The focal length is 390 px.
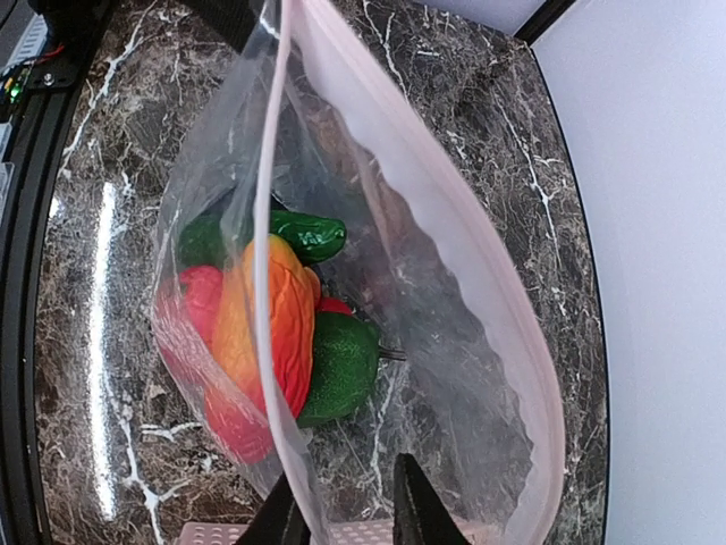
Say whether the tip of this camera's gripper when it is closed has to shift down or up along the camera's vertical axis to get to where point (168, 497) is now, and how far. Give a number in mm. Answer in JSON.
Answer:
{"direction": "down", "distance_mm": 151}

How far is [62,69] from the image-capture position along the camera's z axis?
323mm

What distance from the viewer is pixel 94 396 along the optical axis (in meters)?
0.284

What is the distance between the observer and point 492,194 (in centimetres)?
47.7

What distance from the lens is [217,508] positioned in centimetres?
29.5

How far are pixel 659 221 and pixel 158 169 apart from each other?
2.086 ft

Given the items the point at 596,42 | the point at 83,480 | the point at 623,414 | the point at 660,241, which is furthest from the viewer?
the point at 596,42

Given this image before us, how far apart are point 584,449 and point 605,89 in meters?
0.560

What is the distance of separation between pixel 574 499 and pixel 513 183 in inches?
17.84

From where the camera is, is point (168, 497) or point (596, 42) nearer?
point (168, 497)

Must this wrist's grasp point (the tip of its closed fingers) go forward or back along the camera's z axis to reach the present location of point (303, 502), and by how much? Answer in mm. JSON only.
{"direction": "back", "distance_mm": 22}

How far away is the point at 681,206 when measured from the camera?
0.392m

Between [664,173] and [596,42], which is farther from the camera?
[596,42]

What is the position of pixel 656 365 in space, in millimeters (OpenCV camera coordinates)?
(430, 130, 423)

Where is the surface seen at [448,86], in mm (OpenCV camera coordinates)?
(138, -266, 503)

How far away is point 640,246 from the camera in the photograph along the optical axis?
46.1 centimetres

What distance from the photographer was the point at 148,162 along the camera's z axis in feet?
1.139

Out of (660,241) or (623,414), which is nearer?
(660,241)

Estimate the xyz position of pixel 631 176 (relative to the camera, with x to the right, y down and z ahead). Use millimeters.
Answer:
(421, -145, 470)

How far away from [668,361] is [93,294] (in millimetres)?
690

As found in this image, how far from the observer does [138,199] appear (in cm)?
33.7

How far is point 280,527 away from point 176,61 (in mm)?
479

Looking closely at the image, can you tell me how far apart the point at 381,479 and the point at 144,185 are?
375 millimetres

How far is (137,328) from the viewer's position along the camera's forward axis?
312 millimetres

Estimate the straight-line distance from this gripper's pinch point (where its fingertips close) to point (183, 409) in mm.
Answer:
272

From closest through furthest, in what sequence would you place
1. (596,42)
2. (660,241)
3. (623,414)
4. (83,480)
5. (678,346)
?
(83,480)
(678,346)
(660,241)
(623,414)
(596,42)

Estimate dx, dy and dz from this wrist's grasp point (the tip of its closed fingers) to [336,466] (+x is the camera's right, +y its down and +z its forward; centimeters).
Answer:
(-1.6, 13.2, 24.6)
